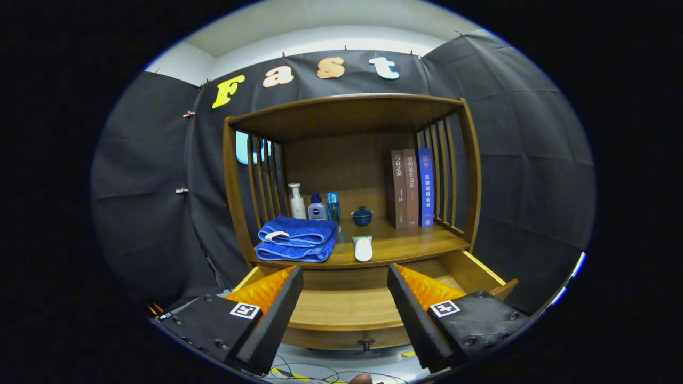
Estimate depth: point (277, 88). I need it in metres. 0.858
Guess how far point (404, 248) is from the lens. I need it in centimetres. 37.7
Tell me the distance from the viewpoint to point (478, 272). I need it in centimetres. 25.6
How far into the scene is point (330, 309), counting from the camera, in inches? 12.2
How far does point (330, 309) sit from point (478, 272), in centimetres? 33.3
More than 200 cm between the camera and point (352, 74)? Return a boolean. false
